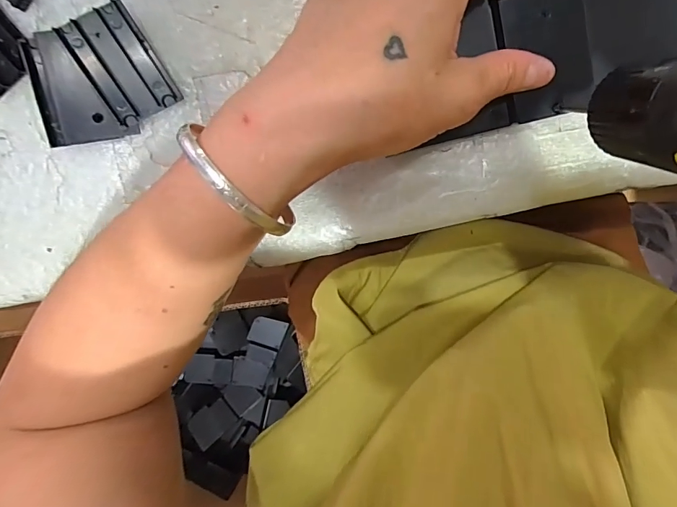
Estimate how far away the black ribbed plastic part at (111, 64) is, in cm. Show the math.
Edge pixels: (50, 144), (179, 89)
True size ≈ 7.2 cm
Size in the image = √((179 − 50)² + (144 − 89)²) = 140 px
Focal length ≈ 410 px
Depth = focal length × true size ÷ size in the image = 410 × 7.2 ÷ 140 = 21.1 cm
